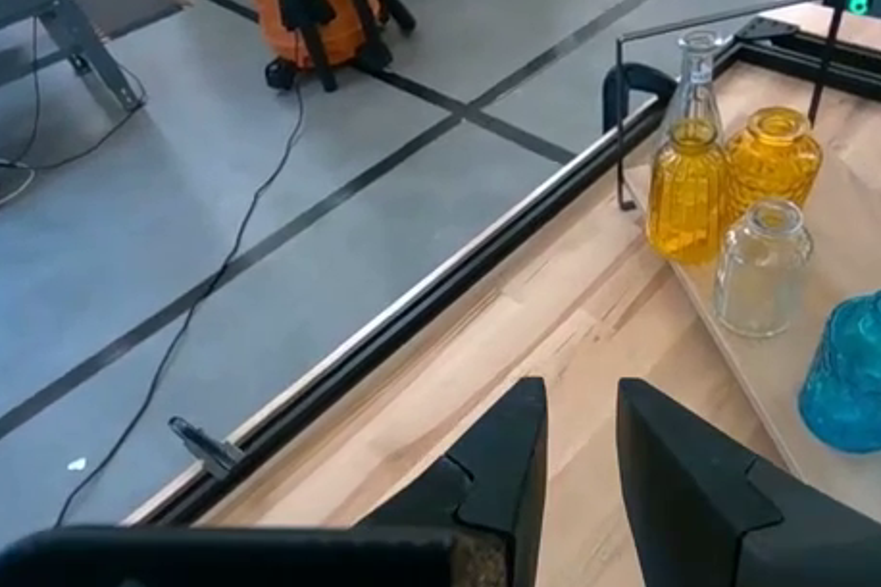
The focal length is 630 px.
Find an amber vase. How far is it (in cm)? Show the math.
Pixel: (772, 147)
Edges: (729, 164), (820, 164)
Span in pixels = 820 - 729 = 91 px
Real span ≈ 6.6 cm
Distance from the camera = focal length × real span / span in pixels = 630 × 6.6 / 91 = 45.7 cm
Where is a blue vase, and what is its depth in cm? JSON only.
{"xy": [880, 353], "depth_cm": 33.5}
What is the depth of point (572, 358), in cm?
52.0
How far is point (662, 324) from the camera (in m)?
0.535
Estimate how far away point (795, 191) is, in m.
0.475
